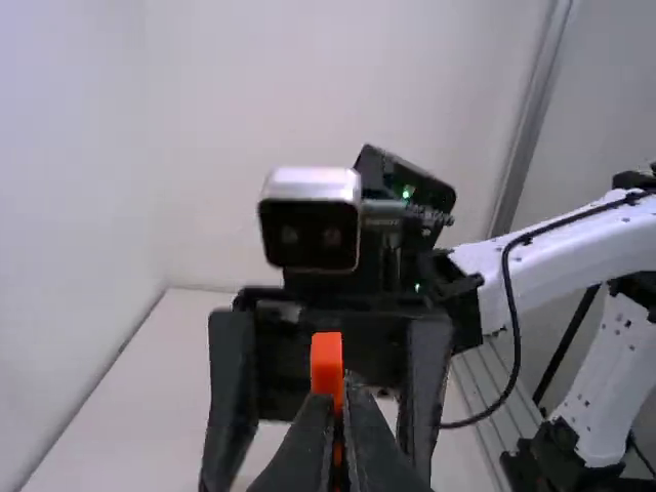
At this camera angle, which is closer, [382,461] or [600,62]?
[382,461]

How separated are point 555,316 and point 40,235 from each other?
3.450 ft

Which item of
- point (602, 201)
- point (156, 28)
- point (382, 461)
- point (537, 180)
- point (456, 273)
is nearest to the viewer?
point (382, 461)

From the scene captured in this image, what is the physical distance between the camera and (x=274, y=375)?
207mm

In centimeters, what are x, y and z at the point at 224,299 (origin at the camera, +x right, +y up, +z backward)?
(-27.8, -12.4, -99.3)

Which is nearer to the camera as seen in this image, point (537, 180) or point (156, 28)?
point (156, 28)

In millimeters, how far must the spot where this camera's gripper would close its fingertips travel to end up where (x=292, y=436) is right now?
31

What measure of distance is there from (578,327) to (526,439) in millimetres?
330

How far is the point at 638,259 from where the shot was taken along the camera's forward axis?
1.064 ft

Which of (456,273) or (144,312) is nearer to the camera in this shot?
(456,273)

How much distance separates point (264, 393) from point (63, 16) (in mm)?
643

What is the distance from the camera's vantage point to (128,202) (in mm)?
789

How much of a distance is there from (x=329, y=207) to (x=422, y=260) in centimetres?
14.1

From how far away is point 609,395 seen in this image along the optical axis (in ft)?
1.356

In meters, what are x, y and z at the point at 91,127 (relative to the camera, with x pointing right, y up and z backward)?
(-0.401, 0.200, -0.649)

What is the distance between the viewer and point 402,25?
761 mm

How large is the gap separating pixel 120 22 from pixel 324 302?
0.758 metres

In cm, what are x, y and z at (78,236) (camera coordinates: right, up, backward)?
(-41.6, 2.2, -63.8)

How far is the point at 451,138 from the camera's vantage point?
85.7 centimetres

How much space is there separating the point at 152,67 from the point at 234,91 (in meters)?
0.165

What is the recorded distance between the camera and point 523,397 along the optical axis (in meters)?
0.743

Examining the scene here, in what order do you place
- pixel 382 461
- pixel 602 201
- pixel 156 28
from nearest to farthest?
pixel 382 461 < pixel 602 201 < pixel 156 28

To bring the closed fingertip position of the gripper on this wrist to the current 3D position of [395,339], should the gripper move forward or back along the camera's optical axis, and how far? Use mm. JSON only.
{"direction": "forward", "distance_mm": 97}

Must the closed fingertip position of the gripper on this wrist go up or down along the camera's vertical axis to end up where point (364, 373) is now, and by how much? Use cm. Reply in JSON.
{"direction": "down", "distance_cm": 2.8}

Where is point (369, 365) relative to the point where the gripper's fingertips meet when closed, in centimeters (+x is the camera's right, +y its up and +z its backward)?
(1.6, -2.3, -10.5)

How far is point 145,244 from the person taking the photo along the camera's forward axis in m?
0.878

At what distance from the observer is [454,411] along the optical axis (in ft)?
2.427
